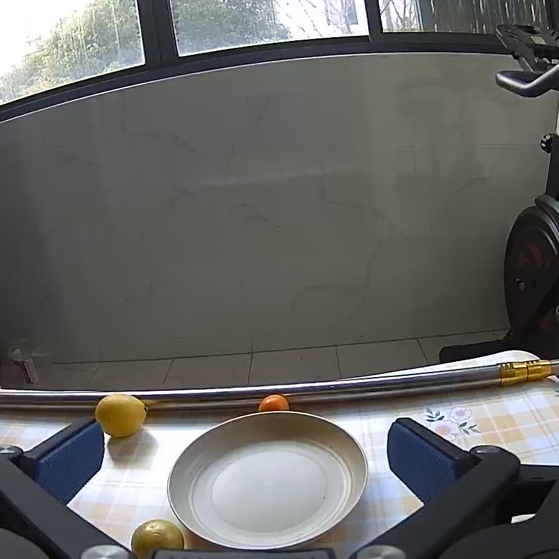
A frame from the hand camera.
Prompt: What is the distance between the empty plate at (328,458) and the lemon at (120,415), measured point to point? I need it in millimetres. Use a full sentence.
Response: The vector from the empty plate at (328,458) to the lemon at (120,415) has a length of 248 millimetres.

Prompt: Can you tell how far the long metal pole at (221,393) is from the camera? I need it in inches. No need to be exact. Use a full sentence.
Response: From where the picture was taken, the long metal pole at (221,393) is about 23 inches away.

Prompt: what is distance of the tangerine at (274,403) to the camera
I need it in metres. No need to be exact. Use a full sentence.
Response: From where the picture was taken, the tangerine at (274,403) is about 0.54 metres away.

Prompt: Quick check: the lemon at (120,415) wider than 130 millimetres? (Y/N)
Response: N.

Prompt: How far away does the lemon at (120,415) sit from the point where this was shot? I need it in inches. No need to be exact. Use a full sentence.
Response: The lemon at (120,415) lies at roughly 21 inches from the camera.

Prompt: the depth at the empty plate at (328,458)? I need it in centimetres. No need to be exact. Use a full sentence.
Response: In camera coordinates, the empty plate at (328,458) has a depth of 46 centimetres.

